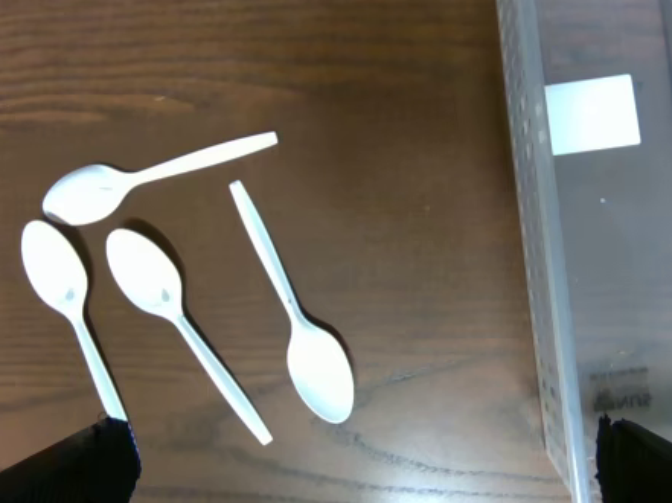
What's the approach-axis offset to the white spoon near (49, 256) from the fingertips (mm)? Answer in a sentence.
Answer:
The axial distance from the jaws to the white spoon near (49, 256) is 227 millimeters.
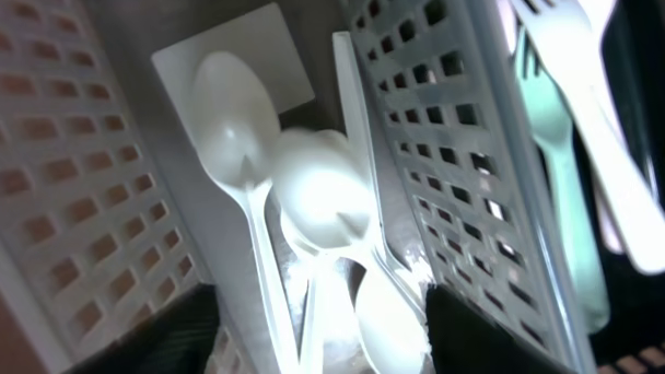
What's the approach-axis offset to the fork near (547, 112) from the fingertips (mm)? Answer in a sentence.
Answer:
The axial distance from the jaws to the fork near (547, 112) is 87 millimeters.
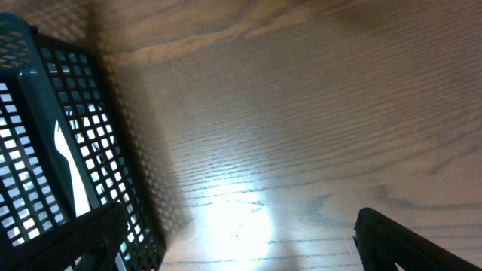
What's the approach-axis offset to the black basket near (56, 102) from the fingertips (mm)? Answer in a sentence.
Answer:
The axial distance from the jaws to the black basket near (56, 102) is 111 millimeters.
